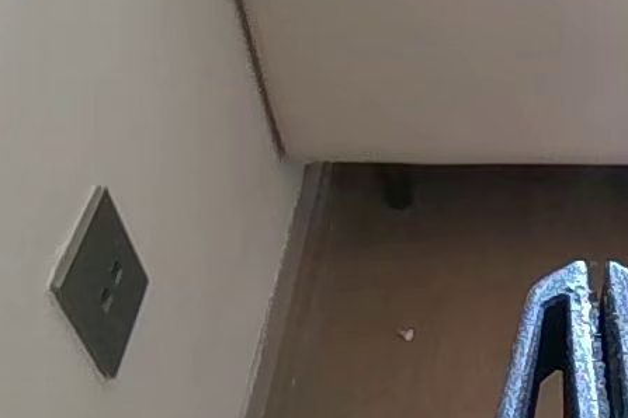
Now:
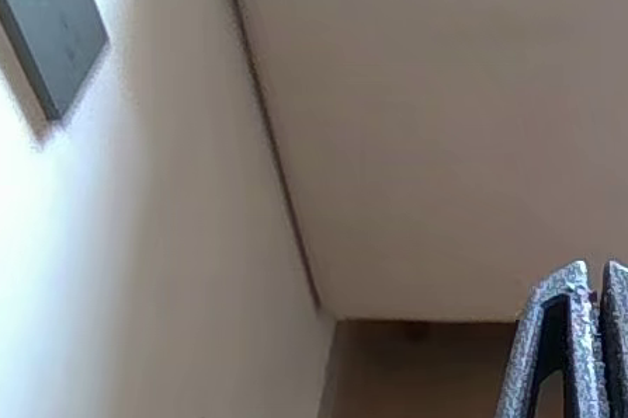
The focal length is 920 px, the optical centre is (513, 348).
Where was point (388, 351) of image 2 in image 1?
[367, 217]
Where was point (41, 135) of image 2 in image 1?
out of view
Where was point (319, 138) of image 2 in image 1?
out of view
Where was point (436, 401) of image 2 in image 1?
[421, 272]
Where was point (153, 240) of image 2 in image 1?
out of view
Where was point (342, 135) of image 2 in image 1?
out of view
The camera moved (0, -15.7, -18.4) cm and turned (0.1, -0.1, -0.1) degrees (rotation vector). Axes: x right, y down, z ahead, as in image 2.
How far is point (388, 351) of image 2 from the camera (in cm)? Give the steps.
In image 1: (367, 217)
Lens distortion: small
With the camera's turn undone = (367, 217) rotated by (-0.1, 0.1, 0.1) degrees = (369, 218)
Disparity in y = 218 - 351 = -133 px
Pixels from centre = 218 - 348 = -130 px
Depth = (focal length · move down - pixels from centre · move ahead) / disparity = (920 · (-15.7) - (-130) · (-18.4)) / (-133) = (-14444 - 2392) / (-133) = -16836 / (-133) = 126.6 cm
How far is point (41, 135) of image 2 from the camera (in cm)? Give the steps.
In image 1: out of view, so can't triangulate
Estimated depth ≈ 48.6 cm
